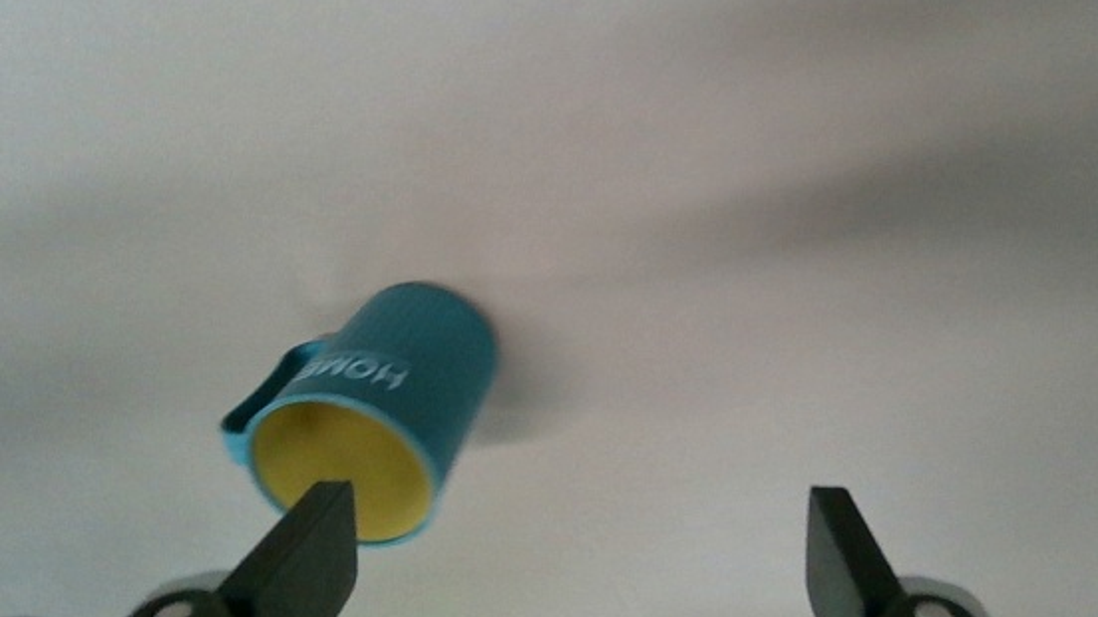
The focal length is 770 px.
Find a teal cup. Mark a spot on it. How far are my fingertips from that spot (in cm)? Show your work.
Where the fingertips would meet: at (590, 502), depth ≈ 16.4 cm
Teal cup: at (372, 403), depth ≈ 28.6 cm
Ahead = object depth - fingertip depth = 28.6 - 16.4 = 12.2 cm
Right of the fingertips ≈ -8.9 cm
Down from the fingertips ≈ 0.8 cm
Distance = √(ahead² + right² + down²) = √(12.2² + (-8.9)² + 0.8²) = 15.1 cm
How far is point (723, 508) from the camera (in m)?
0.415
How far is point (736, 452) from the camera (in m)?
0.398
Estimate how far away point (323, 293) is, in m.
0.390
